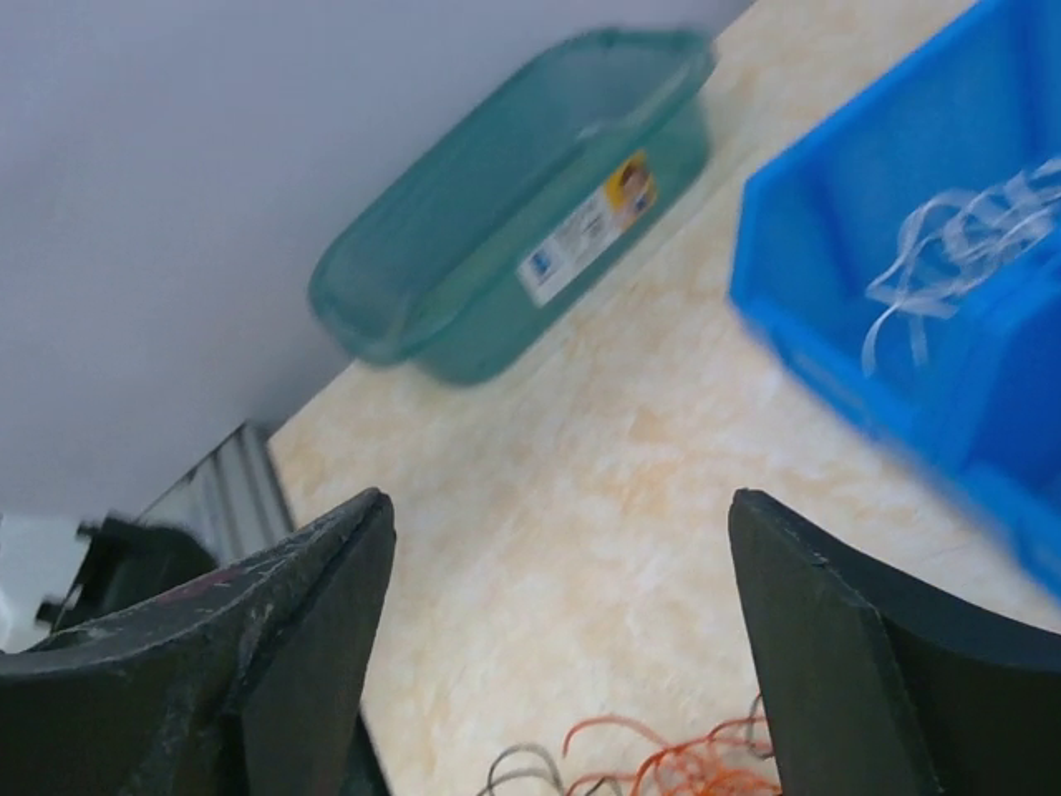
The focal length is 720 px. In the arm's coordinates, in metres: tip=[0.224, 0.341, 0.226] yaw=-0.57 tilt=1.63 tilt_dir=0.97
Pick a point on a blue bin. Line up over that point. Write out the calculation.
Blue bin: pixel (1041, 332)
Going straight down, the gripper lands at: (818, 786)
Error right in the image ≈ 0.129 m
Error up in the image ≈ 0.101 m
Image right, in the arm's axes = (cos(yaw), sin(yaw)) = (cos(-0.57), sin(-0.57)) = (0.842, -0.540)
Image up, in the arm's axes = (-sin(yaw), cos(yaw)) = (0.540, 0.842)
Move = error right · image right + error up · image up = 0.129 · (0.842, -0.540) + 0.101 · (0.540, 0.842) = (0.163, 0.015) m
Target = tip + move = (0.224, 0.341) + (0.163, 0.015) = (0.387, 0.356) m
Distance to move = √(0.163² + 0.015²) = 0.164 m
Lined up to begin with (within 0.02 m)? 0.164 ≥ 0.02, so no
